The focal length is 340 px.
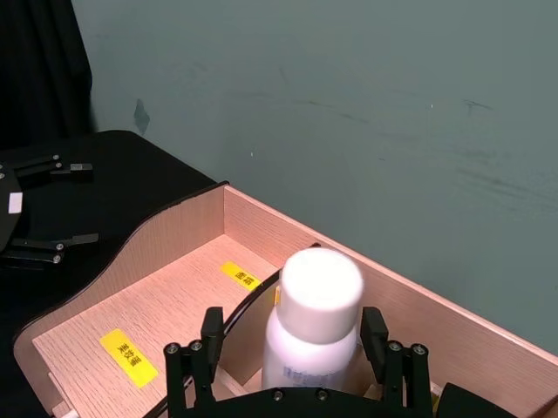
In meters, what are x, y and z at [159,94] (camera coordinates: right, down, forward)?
(-0.224, -0.219, 0.652)

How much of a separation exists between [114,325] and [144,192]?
35.2cm

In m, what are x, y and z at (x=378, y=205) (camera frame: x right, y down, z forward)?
(0.119, -0.004, 0.400)

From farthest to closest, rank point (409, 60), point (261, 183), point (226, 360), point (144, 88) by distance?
point (144, 88) → point (261, 183) → point (409, 60) → point (226, 360)

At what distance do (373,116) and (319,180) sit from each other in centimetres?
11.5

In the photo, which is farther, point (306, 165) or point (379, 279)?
point (306, 165)

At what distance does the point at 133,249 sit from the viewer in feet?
0.86

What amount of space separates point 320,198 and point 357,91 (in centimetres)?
14.8

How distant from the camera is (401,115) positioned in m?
0.34

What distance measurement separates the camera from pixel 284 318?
0.482 feet

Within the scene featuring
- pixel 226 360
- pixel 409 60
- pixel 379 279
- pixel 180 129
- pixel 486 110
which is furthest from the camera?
pixel 180 129

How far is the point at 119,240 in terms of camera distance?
451 mm

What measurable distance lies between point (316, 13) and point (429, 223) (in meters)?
0.26

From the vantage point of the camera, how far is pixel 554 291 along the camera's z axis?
0.30 m

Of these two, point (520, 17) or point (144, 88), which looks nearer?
point (520, 17)

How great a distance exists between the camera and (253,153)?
1.722 ft

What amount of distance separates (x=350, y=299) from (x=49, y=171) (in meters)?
0.29

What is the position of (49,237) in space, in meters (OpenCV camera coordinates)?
(-0.296, 0.037, 0.443)

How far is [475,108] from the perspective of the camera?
11.64 inches

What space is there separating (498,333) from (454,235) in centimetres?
17.2

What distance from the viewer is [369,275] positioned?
239 millimetres

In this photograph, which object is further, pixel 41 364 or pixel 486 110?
pixel 486 110

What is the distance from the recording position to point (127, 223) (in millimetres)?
484
